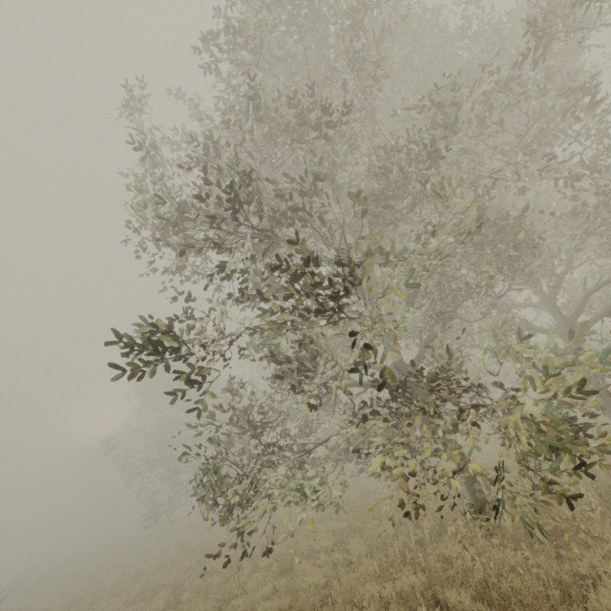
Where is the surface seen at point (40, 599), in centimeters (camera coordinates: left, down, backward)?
(1579, 1749, -1820)

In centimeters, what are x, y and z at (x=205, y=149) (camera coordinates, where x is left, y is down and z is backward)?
(207, -324, -635)

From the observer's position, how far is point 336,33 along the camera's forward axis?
24.4 feet

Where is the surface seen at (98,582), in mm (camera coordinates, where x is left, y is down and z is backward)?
(12072, 16199, -17844)

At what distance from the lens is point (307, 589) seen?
7.79 meters

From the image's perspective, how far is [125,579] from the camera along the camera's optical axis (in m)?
15.4

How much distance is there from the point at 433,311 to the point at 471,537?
573 centimetres

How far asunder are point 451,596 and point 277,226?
732 cm

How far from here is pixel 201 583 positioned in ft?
35.9

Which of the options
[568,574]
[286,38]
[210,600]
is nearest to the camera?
[568,574]

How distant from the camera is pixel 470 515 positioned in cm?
488

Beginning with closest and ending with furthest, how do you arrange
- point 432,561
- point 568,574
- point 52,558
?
point 568,574
point 432,561
point 52,558

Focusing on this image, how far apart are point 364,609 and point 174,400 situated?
6.41 metres

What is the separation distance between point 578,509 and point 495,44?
12236mm

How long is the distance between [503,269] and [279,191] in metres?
6.13

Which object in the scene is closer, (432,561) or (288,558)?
(432,561)

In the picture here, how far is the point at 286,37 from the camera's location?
7.24 metres

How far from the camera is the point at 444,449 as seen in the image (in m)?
4.75

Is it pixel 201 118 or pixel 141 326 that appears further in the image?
pixel 201 118

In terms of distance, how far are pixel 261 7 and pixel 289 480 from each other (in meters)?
11.1

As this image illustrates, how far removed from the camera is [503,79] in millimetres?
9258

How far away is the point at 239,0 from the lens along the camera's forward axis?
5559mm
